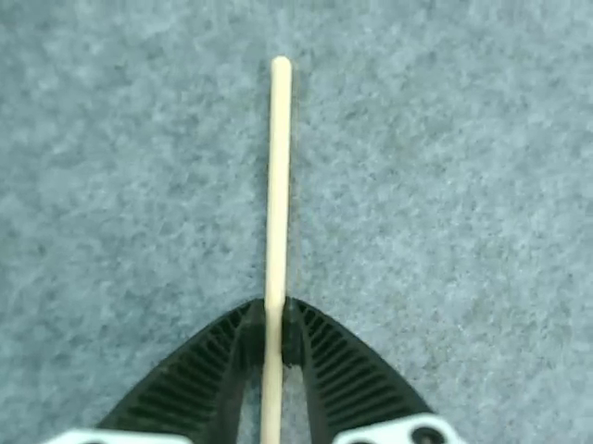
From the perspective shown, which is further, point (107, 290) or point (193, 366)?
point (107, 290)

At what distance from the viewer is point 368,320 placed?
145 millimetres

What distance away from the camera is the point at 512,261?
150 millimetres

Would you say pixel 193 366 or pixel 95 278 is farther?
pixel 95 278

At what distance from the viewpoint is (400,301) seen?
146 millimetres

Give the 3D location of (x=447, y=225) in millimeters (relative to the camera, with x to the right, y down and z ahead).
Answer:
(49, 1, 147)

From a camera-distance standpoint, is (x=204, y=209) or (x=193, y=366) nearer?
(x=193, y=366)

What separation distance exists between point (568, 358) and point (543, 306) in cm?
2.2

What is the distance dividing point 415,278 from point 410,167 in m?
0.039

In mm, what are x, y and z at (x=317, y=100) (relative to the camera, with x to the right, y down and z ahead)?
(3, -40, 138)

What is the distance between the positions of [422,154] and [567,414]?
113 millimetres

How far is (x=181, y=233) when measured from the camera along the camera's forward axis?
0.136 m

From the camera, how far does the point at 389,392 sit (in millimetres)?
87

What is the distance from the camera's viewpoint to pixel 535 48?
145 millimetres

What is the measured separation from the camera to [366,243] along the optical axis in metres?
0.143

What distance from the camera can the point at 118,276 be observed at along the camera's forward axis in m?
0.134

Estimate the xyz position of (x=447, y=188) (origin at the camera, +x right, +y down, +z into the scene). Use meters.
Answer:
(0.048, -0.012, 0.146)

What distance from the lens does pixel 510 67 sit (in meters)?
0.145

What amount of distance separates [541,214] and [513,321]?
0.131 feet
